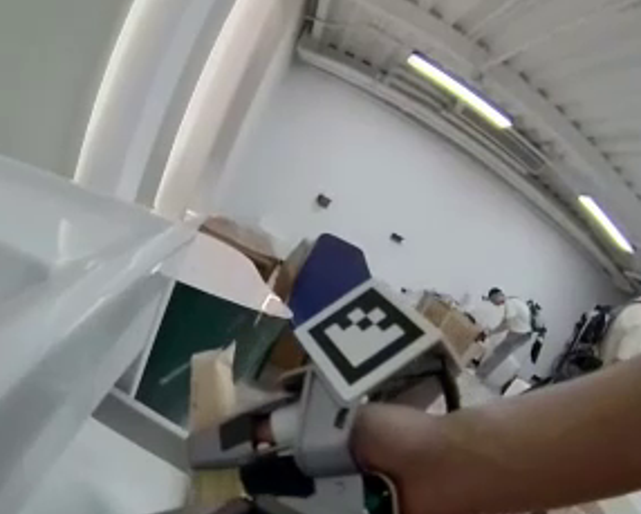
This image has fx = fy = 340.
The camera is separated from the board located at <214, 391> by 0.24m.
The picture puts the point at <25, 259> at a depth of 0.20m.
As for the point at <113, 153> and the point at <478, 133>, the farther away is the point at <478, 133>.
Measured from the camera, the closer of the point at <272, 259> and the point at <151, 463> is the point at <151, 463>.
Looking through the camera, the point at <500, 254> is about 4.89m away.
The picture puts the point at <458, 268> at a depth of 4.84m.
